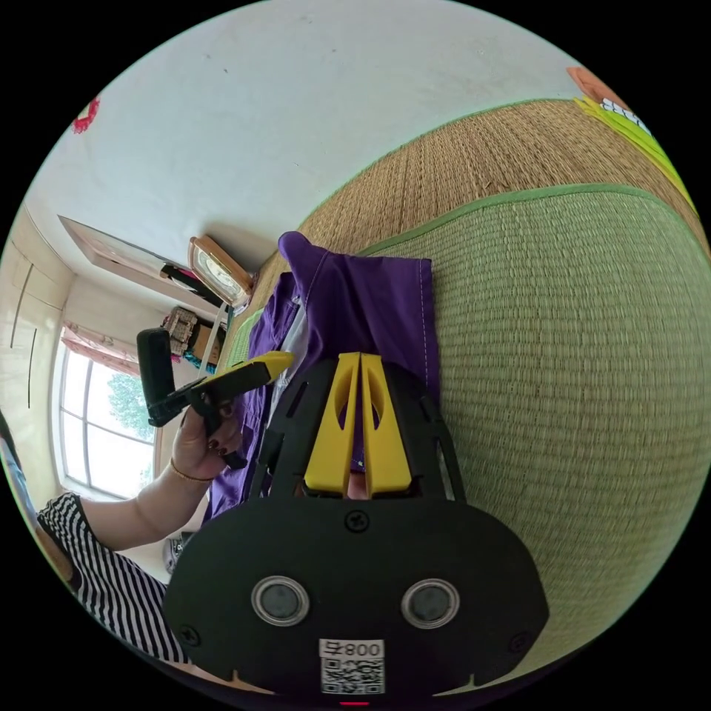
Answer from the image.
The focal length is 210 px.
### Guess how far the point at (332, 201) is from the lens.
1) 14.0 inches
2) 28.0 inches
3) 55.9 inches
1)

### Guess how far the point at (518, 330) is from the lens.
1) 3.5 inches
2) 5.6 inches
1)

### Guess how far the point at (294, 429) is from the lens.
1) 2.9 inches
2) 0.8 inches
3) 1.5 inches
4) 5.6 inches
1)

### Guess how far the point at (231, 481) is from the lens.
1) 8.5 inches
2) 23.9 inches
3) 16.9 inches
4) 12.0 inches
4)

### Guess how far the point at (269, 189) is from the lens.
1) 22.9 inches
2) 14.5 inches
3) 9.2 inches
2)

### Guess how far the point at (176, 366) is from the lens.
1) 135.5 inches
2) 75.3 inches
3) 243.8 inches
2)

